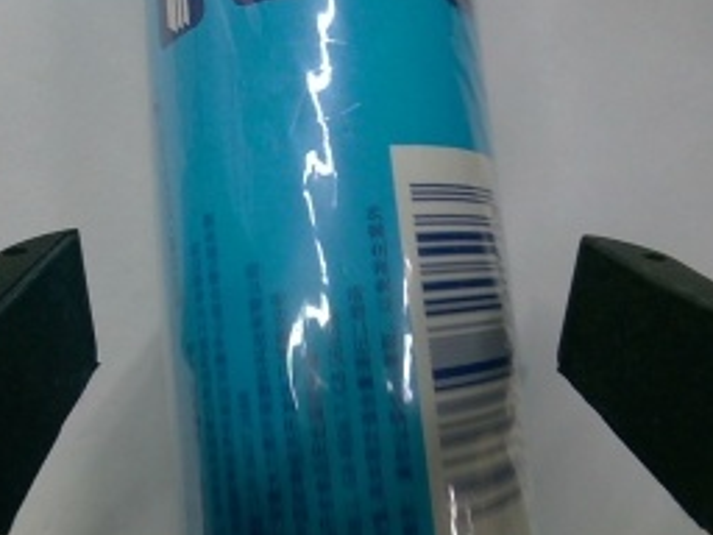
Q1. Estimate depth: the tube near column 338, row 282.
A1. About 3.2 inches.

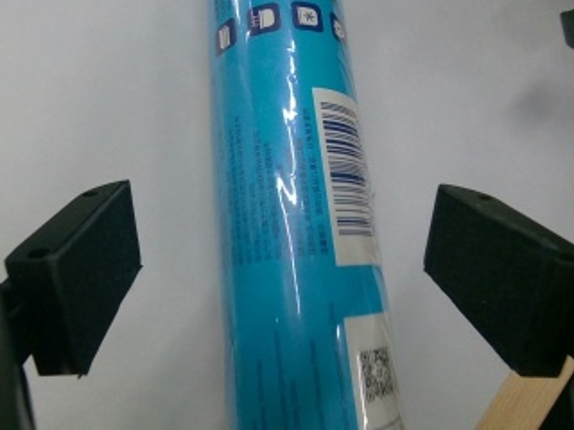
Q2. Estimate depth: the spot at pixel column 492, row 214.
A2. About 3.3 inches.

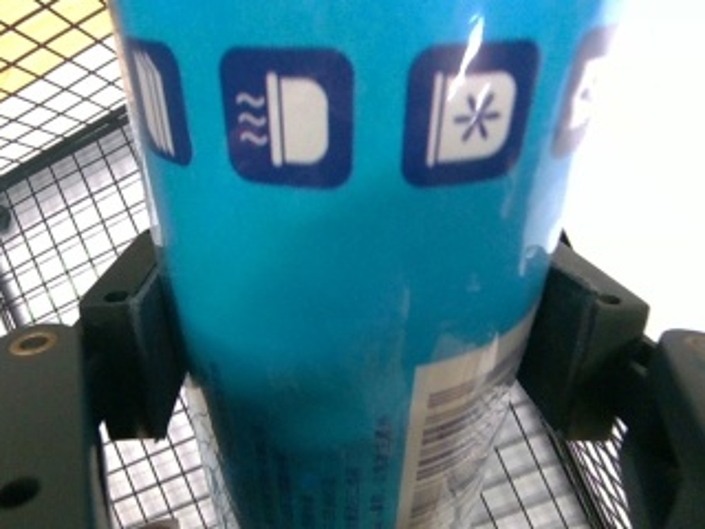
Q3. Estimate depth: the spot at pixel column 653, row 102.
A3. About 7.8 inches.

